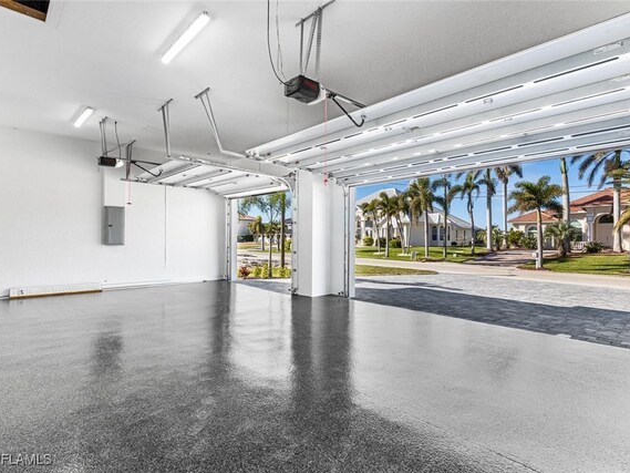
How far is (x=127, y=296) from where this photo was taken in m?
8.11

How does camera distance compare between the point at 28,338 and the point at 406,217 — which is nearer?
the point at 28,338

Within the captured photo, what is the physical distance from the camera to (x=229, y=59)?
4.22 m

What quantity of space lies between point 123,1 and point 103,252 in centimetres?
711

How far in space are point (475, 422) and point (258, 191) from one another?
27.9 feet

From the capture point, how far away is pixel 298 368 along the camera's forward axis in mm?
3539

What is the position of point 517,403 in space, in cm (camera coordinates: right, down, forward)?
(167, 138, 271)

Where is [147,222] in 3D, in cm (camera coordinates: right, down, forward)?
(-462, -40, 959)

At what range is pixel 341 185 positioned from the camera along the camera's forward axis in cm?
834

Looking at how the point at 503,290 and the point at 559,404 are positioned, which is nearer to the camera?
the point at 559,404

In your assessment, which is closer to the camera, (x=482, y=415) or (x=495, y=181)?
(x=482, y=415)

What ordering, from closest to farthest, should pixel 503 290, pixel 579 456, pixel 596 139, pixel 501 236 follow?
pixel 579 456 → pixel 596 139 → pixel 503 290 → pixel 501 236

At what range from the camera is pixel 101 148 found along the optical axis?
8845 mm

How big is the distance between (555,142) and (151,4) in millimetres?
5213

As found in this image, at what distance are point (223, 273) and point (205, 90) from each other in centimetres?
711

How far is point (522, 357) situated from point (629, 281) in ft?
35.6

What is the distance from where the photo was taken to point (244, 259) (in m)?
19.4

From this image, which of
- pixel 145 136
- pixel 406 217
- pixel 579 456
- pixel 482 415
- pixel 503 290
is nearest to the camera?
pixel 579 456

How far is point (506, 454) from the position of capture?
2034mm

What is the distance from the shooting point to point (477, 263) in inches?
662

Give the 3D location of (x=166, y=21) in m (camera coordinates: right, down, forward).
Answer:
(-1.50, -2.19, 3.51)

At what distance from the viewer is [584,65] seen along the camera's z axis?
302cm

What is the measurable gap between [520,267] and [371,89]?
44.9 ft
